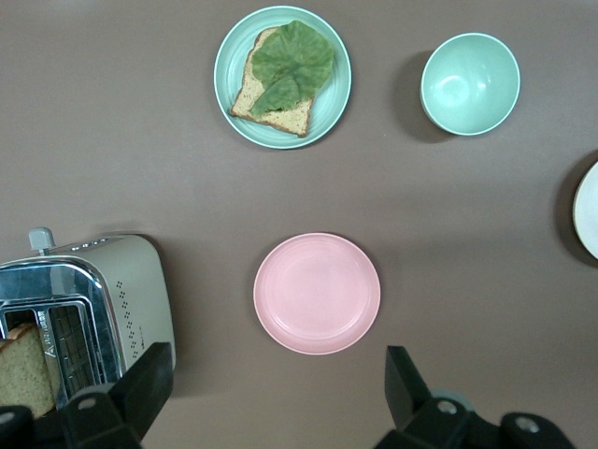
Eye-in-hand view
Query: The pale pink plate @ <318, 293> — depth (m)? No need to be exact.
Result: 0.59
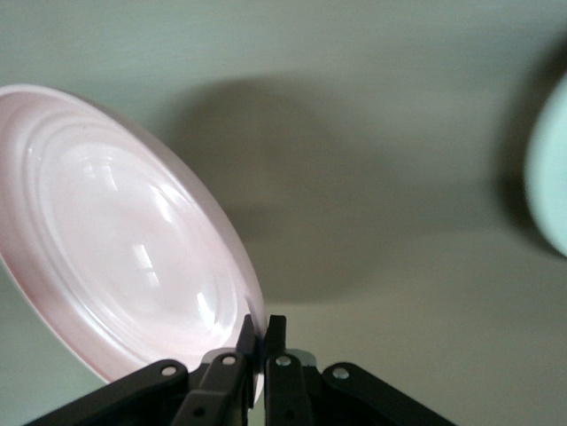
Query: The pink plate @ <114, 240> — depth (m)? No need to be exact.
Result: 0.19
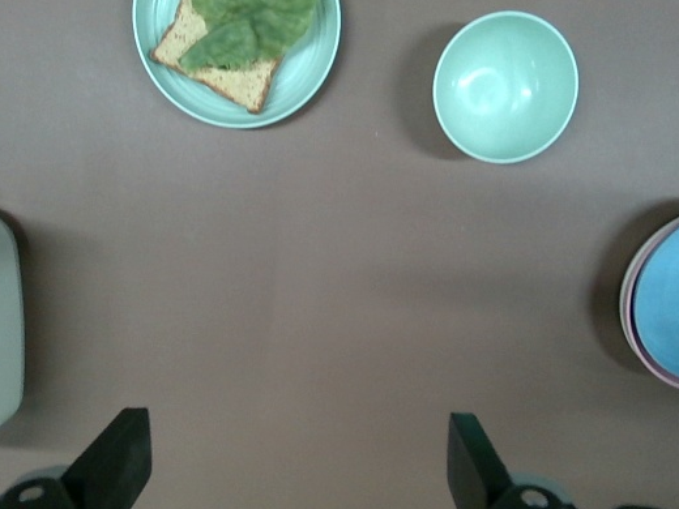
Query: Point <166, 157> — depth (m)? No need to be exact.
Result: 0.52
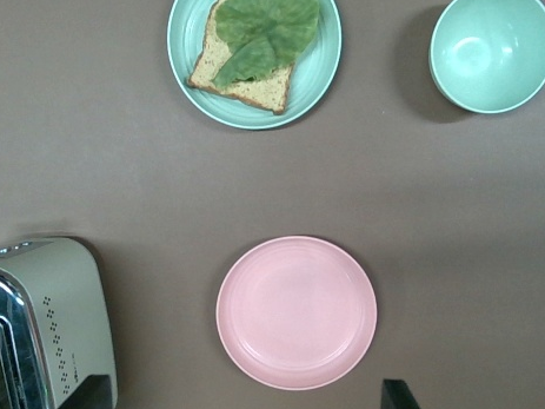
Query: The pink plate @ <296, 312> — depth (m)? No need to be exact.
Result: 0.58
